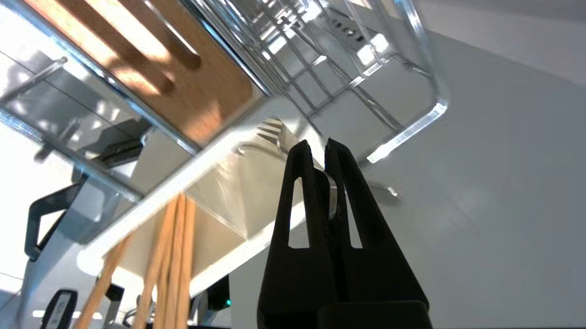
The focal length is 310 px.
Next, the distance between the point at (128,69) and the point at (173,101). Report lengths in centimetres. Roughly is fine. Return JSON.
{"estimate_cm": 2}
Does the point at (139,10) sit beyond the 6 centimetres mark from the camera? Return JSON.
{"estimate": true}
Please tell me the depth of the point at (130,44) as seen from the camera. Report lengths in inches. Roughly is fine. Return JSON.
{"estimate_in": 5}
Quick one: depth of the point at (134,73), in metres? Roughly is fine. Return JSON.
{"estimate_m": 0.14}
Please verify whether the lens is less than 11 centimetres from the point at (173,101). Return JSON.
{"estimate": false}
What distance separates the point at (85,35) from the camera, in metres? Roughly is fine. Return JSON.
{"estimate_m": 0.13}
